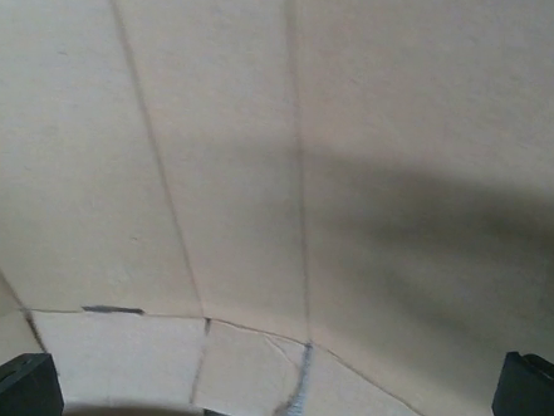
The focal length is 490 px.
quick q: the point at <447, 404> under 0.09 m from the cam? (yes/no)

No.

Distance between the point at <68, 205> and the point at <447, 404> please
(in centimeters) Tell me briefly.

The real-world distance between the point at <68, 205> and the point at <447, 404> is approximately 16.3 cm.

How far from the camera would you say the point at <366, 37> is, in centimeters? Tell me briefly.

In camera coordinates, the point at <366, 37> has a depth of 11.5 cm.

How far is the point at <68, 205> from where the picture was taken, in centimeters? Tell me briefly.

The point at <68, 205> appears at a camera distance of 18.8 cm.

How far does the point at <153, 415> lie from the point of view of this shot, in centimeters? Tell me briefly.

The estimated depth of the point at <153, 415> from the camera is 23.2 cm.

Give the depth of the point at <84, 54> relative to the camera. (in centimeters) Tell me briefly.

The point at <84, 54> appears at a camera distance of 13.9 cm.

